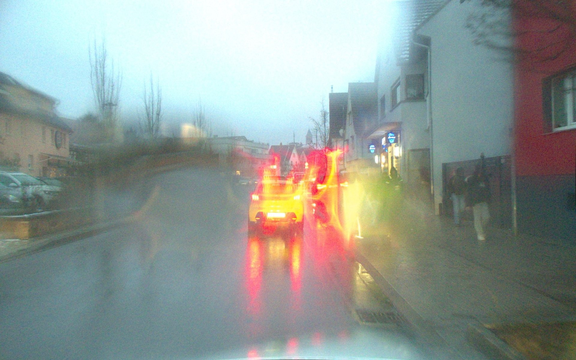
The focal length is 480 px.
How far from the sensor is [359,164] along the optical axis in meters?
43.5

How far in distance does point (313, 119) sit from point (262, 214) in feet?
57.8

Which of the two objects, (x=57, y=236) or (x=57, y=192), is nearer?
(x=57, y=236)

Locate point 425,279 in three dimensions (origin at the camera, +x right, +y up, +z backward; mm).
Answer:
(1986, -1459, -7239)

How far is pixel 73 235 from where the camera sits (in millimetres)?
11783

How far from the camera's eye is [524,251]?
9.16m

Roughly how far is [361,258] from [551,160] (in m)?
4.90

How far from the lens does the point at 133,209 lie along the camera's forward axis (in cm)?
1805

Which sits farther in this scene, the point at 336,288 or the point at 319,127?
the point at 319,127

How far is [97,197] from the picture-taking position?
1654 centimetres

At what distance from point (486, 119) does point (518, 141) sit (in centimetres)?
605

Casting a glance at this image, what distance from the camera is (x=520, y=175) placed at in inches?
458

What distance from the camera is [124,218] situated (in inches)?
645

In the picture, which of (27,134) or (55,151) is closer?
(27,134)

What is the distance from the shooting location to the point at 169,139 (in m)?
65.2

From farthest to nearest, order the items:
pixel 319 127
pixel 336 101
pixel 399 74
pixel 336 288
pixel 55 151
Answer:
1. pixel 336 101
2. pixel 55 151
3. pixel 319 127
4. pixel 399 74
5. pixel 336 288

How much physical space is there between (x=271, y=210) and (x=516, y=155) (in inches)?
260

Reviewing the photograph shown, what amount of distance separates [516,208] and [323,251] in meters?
4.91

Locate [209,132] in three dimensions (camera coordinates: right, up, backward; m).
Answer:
(-6.61, 3.34, -38.41)

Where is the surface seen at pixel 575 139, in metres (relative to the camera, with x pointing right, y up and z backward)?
(5.73, 0.72, -9.82)

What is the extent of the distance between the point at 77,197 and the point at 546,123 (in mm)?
13806

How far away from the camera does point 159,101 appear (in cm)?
2468

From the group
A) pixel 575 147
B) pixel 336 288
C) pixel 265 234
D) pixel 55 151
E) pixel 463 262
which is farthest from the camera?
pixel 55 151
